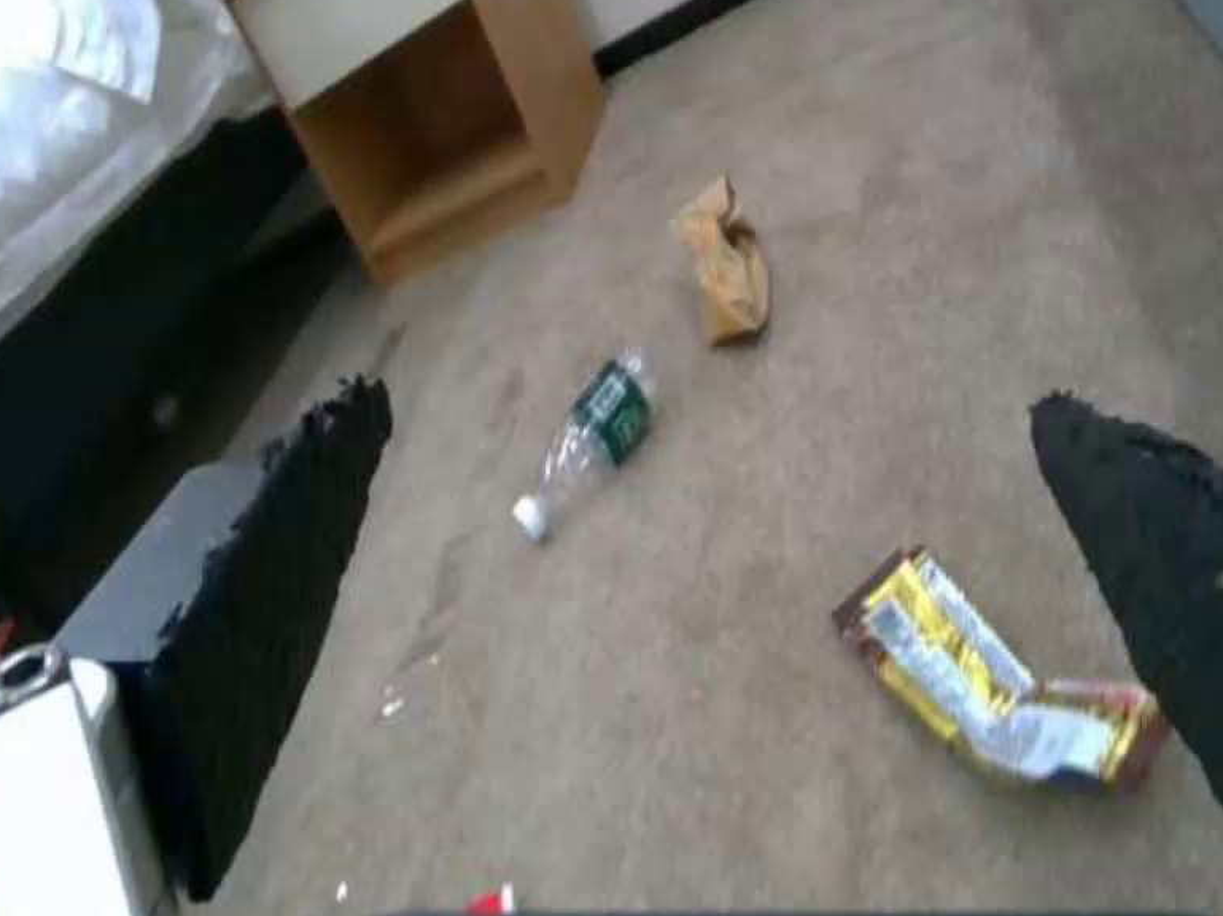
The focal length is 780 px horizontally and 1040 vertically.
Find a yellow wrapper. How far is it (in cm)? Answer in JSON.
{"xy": [977, 673], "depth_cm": 45.9}
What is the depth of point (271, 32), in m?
1.18
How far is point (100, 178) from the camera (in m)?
1.00
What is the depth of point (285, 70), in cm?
120.7
